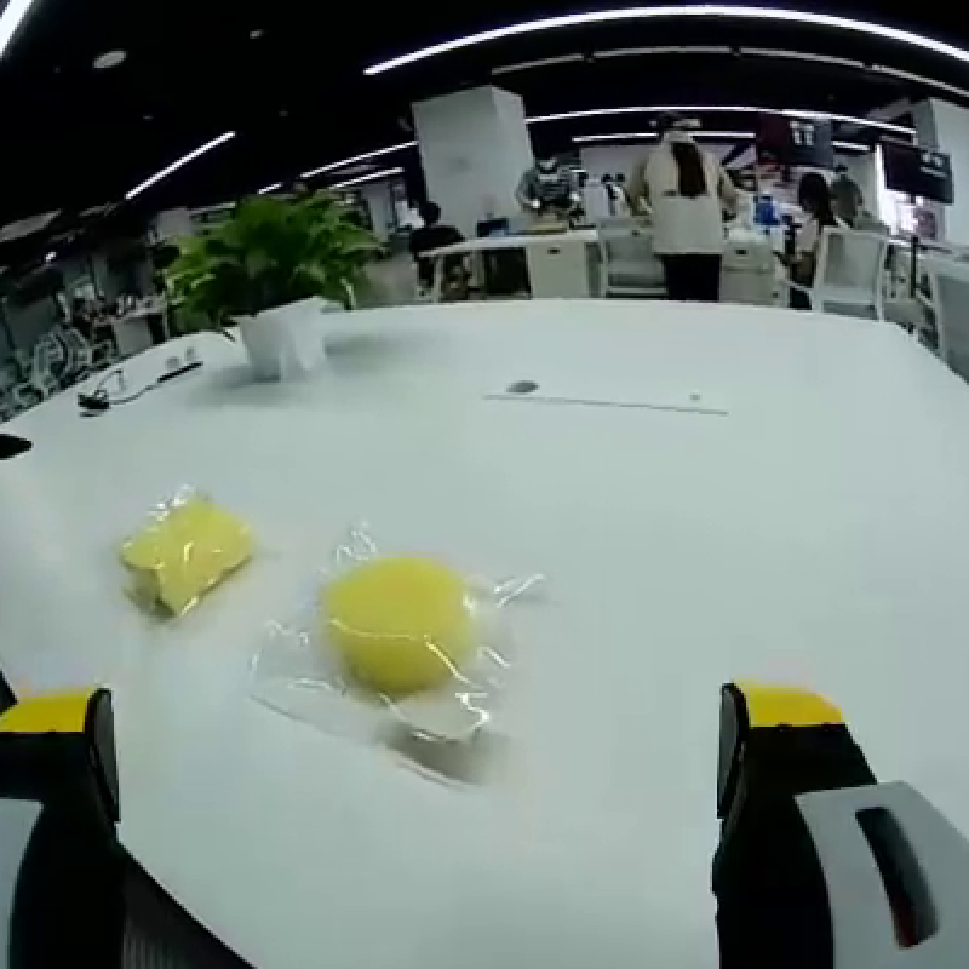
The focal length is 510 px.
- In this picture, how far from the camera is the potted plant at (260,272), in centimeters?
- 73.0 cm
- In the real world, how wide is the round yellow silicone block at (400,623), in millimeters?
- 74 mm
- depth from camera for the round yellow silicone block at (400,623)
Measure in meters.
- 0.251 m
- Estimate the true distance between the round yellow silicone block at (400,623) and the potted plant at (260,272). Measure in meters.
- 0.661 m
